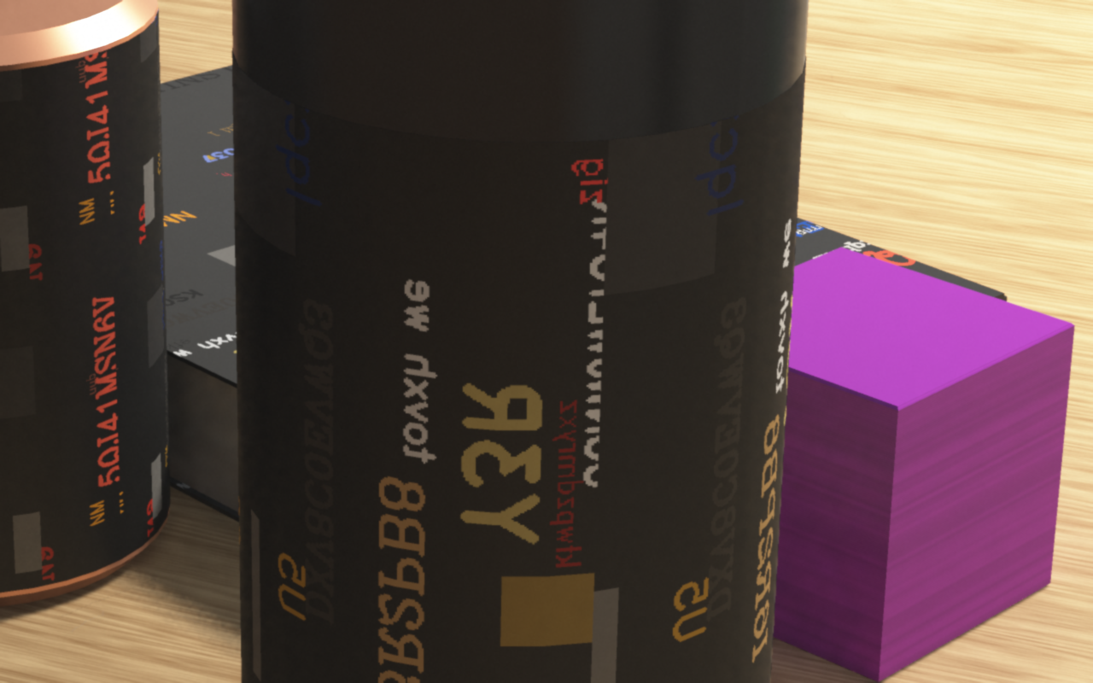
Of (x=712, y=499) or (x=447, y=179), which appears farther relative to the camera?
(x=712, y=499)

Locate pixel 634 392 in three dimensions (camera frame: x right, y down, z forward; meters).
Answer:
(0.011, 0.006, 0.415)

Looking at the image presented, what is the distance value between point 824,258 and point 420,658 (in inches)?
8.58

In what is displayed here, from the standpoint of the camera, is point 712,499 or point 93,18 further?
point 93,18

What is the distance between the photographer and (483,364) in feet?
1.346

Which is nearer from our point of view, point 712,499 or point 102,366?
point 712,499

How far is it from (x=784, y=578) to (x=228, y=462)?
11.6cm

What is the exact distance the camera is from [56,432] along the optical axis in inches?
23.23

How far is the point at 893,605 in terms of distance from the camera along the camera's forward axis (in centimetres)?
58.0

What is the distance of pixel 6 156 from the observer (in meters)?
0.566

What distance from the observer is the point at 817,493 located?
0.581 m

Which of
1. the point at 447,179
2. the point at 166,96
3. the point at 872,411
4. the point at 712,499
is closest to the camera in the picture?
the point at 447,179

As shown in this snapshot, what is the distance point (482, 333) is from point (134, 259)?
197 millimetres

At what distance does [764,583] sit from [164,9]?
1.740ft

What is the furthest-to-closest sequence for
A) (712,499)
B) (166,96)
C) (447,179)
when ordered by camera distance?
(166,96) → (712,499) → (447,179)

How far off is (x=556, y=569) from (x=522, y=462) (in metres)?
0.016

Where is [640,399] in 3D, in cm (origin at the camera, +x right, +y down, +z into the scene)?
(1.2, 0.7, 41.6)

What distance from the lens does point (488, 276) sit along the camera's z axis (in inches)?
15.96

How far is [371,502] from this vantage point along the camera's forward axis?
423mm

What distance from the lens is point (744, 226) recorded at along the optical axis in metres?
0.417

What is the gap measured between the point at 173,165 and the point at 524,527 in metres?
0.335

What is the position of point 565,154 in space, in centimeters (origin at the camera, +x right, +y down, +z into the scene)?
(0.2, -2.3, 39.9)

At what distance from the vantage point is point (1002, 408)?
1.931 feet
